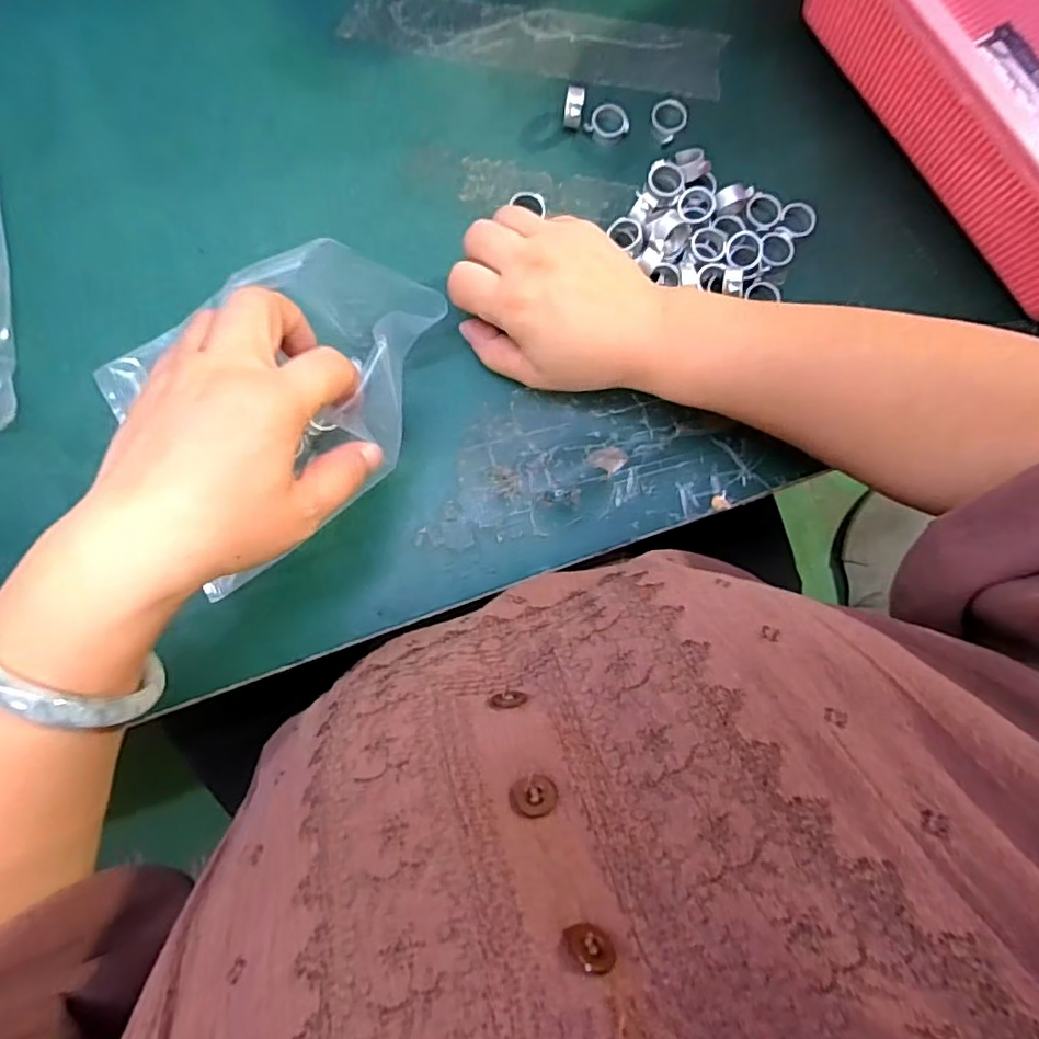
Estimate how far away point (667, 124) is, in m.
0.371
